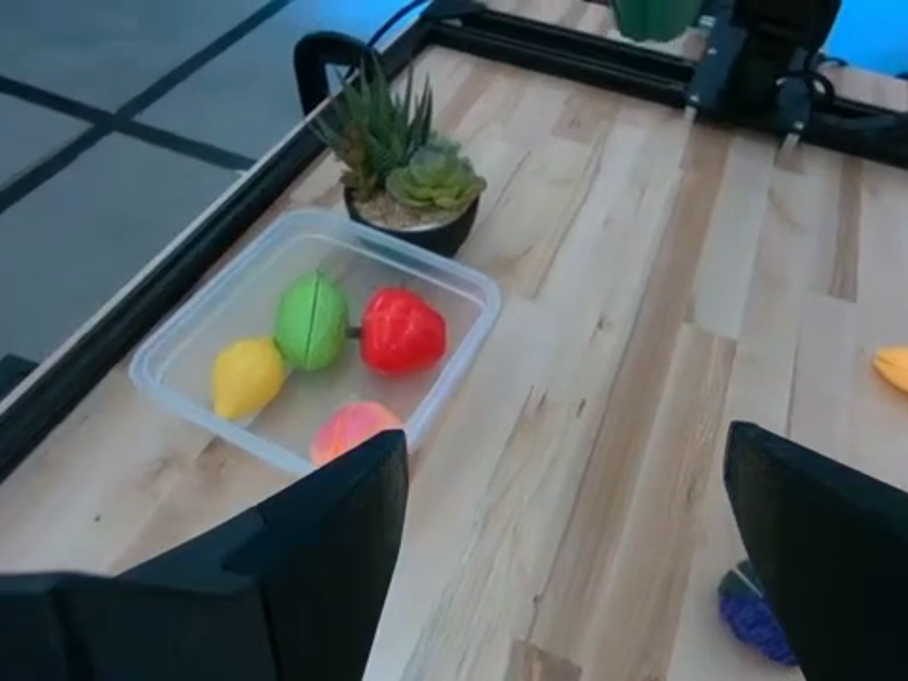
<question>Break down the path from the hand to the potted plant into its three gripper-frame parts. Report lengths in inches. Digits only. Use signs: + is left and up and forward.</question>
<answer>3.2, 0.7, 14.3</answer>
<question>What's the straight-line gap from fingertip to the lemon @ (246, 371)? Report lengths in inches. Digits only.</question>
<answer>12.6</answer>
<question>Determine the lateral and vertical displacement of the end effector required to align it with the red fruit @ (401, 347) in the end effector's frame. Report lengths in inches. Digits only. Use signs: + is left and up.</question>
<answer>3.1, -3.1</answer>
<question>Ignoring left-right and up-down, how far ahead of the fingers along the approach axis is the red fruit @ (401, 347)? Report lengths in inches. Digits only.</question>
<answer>10.6</answer>
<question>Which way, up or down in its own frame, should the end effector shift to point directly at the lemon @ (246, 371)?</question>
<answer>down</answer>
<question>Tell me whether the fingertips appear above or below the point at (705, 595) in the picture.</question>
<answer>above</answer>
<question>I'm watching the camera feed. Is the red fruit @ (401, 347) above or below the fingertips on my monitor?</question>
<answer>above</answer>
